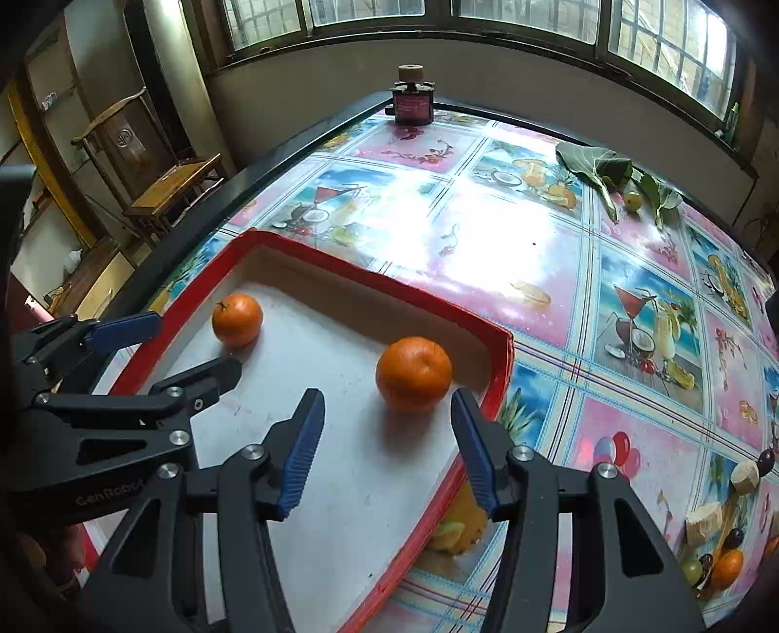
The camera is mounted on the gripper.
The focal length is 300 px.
Ignore everything else; how wide is the larger orange at column 415, row 368?
a) 3.5 cm b) 5.5 cm c) 2.3 cm
Answer: a) 3.5 cm
Compare the small jar at column 412, row 95 with the larger orange at column 415, row 368: which one is closer to the camera?
a) the larger orange b) the small jar
Answer: a) the larger orange
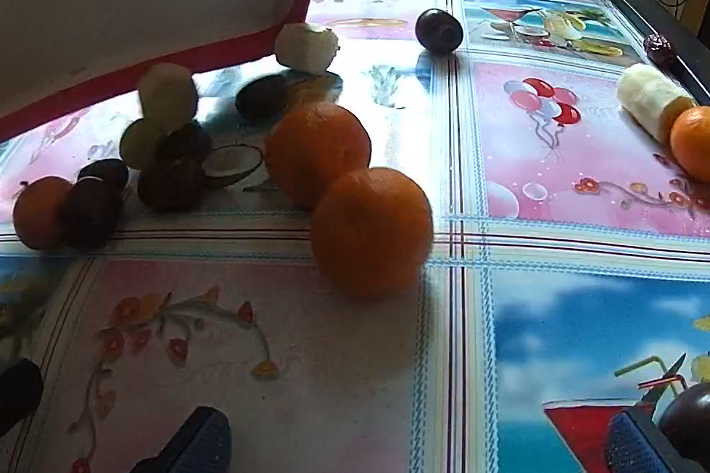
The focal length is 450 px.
Compare the larger orange at column 371, row 233 with the big orange at column 706, row 144: which one is closer to the camera?
a) the larger orange b) the big orange
Answer: a) the larger orange
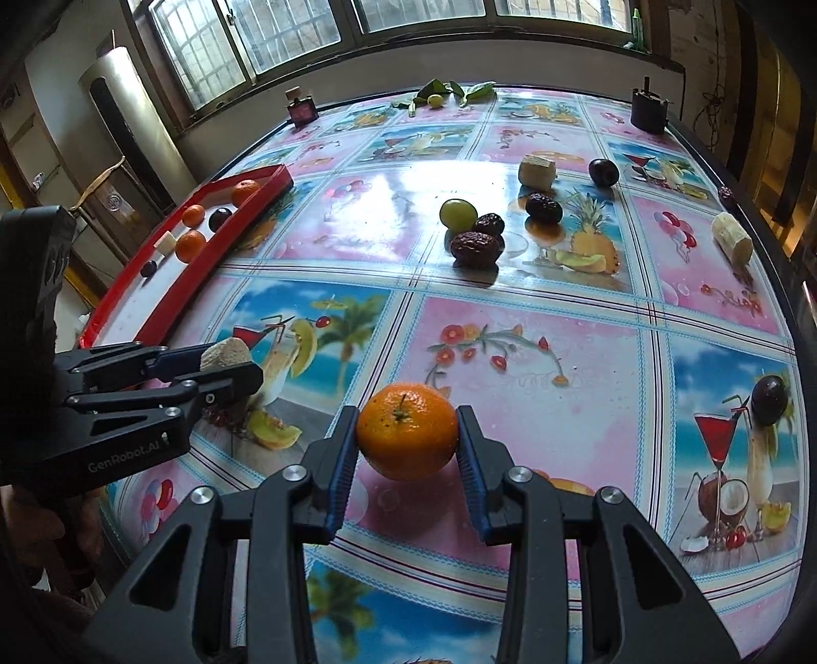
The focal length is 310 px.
Compare the pale fruit chunk at column 537, row 171 with the red-rimmed white tray at column 146, row 307: which one is closer to the camera?
a) the red-rimmed white tray b) the pale fruit chunk
Answer: b) the pale fruit chunk
